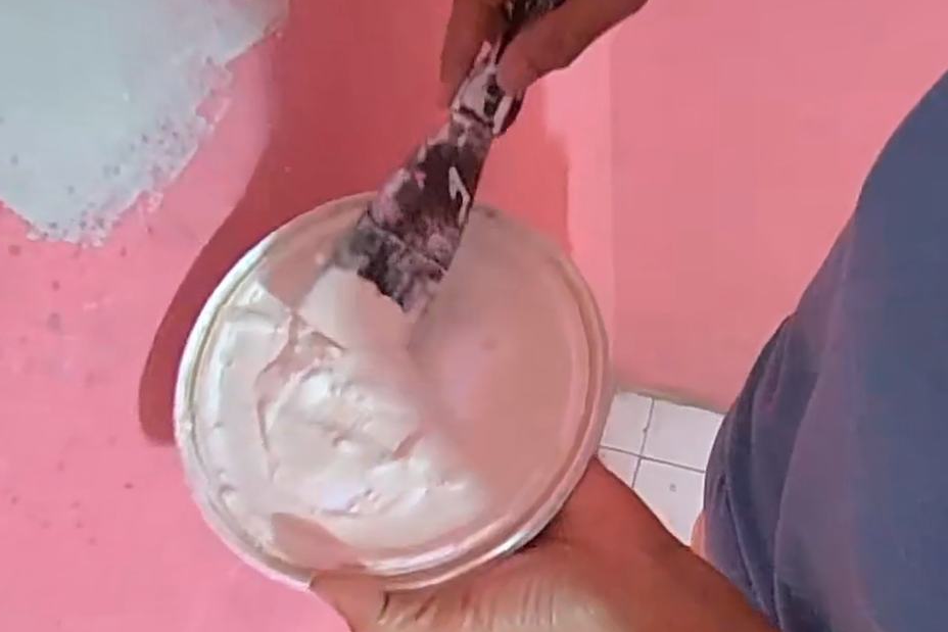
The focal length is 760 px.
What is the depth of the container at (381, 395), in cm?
31.9
